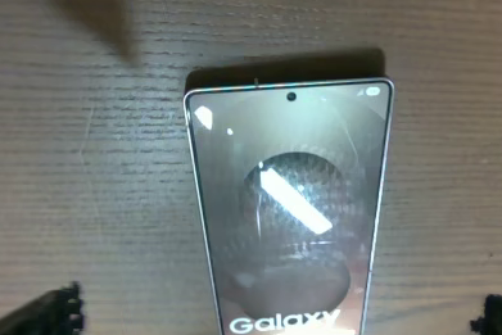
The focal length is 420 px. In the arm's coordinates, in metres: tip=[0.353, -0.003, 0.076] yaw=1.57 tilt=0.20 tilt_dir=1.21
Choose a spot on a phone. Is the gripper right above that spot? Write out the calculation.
Phone: at (289, 139)
Spot straight below the gripper: (248, 156)
Error right in the image ≈ 0.016 m
Error up in the image ≈ 0.006 m
Image right, in the arm's axes = (cos(yaw), sin(yaw)) = (cos(1.57), sin(1.57)) = (0.001, 1.000)
Image up, in the arm's axes = (-sin(yaw), cos(yaw)) = (-1.000, 0.001)
Move = error right × image right + error up × image up = 0.016 × (0.001, 1.000) + 0.006 × (-1.000, 0.001) = (-0.006, 0.016) m
New position = tip + move = (0.353, -0.003) + (-0.006, 0.016) = (0.347, 0.013) m
Length of the move = √((-0.006)² + 0.016²) = 0.017 m
Lined up (within 0.02 m)? 0.017 < 0.02, so yes
